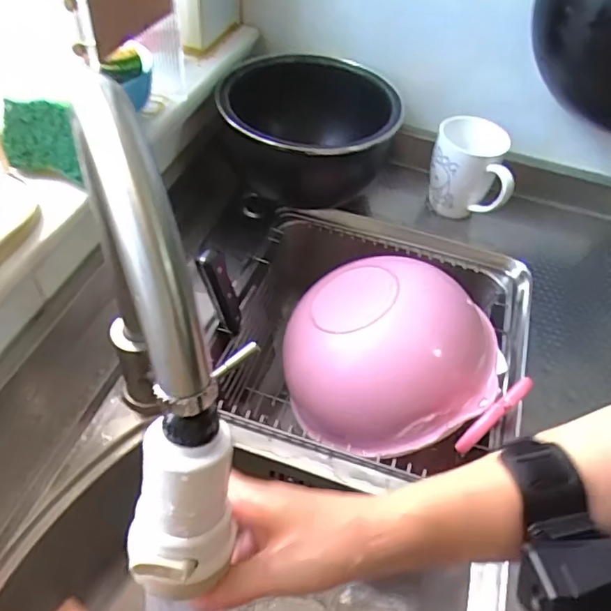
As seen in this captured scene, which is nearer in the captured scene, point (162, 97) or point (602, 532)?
point (602, 532)

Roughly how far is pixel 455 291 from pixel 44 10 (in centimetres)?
47.7

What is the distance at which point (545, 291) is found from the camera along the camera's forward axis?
661mm

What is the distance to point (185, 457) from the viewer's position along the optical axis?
0.798 ft

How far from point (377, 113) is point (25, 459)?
65.4cm

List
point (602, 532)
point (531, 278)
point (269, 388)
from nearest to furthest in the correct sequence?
point (602, 532), point (531, 278), point (269, 388)

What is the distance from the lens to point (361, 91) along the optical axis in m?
0.724

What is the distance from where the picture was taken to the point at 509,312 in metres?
0.657

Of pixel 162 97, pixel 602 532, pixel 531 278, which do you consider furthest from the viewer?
pixel 531 278

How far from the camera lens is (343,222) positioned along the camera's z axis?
2.398 feet

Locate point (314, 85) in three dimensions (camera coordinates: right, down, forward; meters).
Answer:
(0.012, -0.289, 0.725)

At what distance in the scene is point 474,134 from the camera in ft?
2.176

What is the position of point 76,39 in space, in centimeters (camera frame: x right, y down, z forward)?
(-18.2, -21.1, 43.8)

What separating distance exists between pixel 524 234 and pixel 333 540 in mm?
612

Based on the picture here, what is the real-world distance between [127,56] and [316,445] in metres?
0.405

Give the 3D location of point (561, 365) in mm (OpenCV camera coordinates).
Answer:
(281, 66, 608)

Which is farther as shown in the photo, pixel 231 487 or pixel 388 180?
pixel 388 180

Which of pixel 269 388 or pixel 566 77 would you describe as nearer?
pixel 566 77

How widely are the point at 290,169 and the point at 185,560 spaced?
0.464 meters

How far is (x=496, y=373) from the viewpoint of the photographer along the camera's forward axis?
23.00 inches

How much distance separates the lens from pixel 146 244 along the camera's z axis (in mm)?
213

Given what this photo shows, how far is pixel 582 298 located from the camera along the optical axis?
65.9 cm

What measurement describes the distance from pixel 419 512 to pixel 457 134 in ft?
1.628
